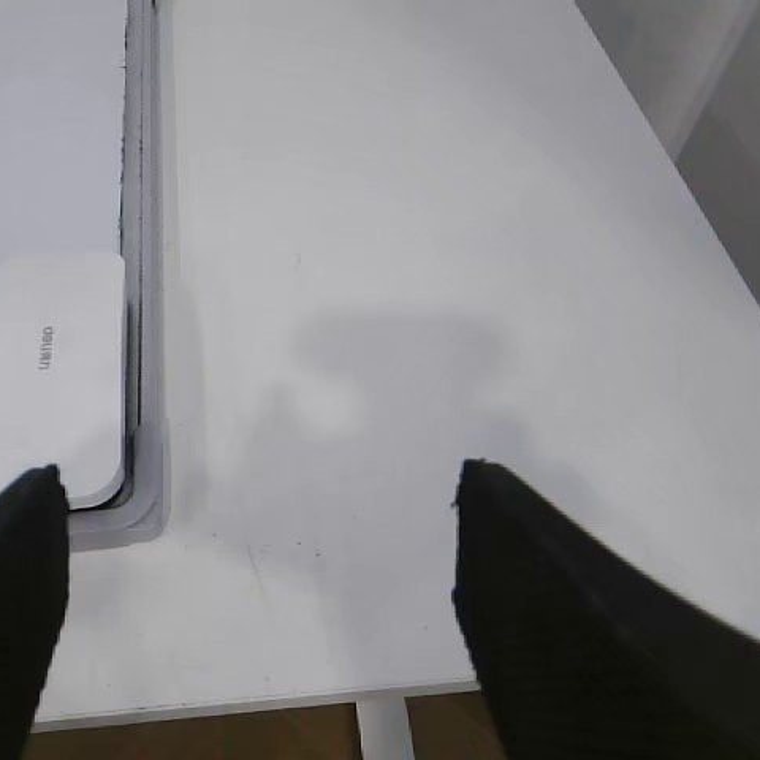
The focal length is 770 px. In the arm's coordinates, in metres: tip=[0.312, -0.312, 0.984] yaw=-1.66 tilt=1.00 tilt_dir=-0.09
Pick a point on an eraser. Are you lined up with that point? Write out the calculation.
Eraser: at (53, 372)
Where the gripper would land if lowered straight down: (253, 710)
Gap right in the picture ≈ -0.081 m
Gap up in the picture ≈ 0.122 m
Picture right, in the arm's axes = (cos(yaw), sin(yaw)) = (cos(-1.66), sin(-1.66)) = (-0.089, -0.996)
Picture up, in the arm's axes = (-sin(yaw), cos(yaw)) = (0.996, -0.089)
Move = gap right × picture right + gap up × picture up = -0.081 × (-0.089, -0.996) + 0.122 × (0.996, -0.089) = (0.129, 0.070) m
New position = tip + move = (0.312, -0.312) + (0.129, 0.070) = (0.441, -0.242) m
Length of the move = √(0.129² + 0.070²) = 0.147 m
Lined up (within 0.02 m)? 0.147 ≥ 0.02, so no
